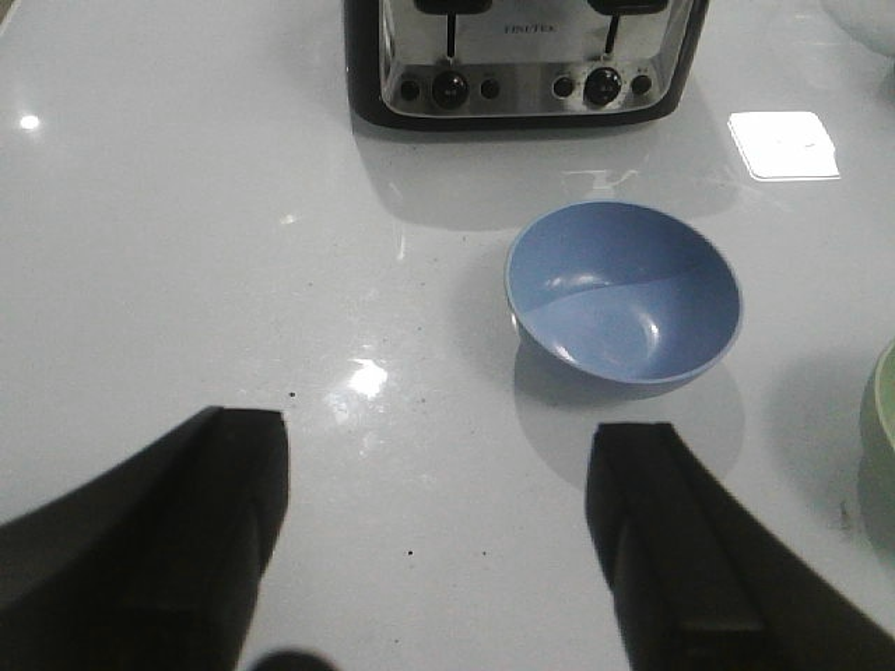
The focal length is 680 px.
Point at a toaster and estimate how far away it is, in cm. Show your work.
Location: (434, 63)
Endpoints: (347, 65), (690, 65)
Apparent size = 690 - 347 = 343 px
Real size ≈ 25.7 cm
Distance = focal length · real size / apparent size = 680 · 25.7 / 343 = 51.0 cm
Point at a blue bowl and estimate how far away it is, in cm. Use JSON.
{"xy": [629, 299], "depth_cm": 45.0}
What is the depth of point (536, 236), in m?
0.427
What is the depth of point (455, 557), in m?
0.353
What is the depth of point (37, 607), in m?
0.063
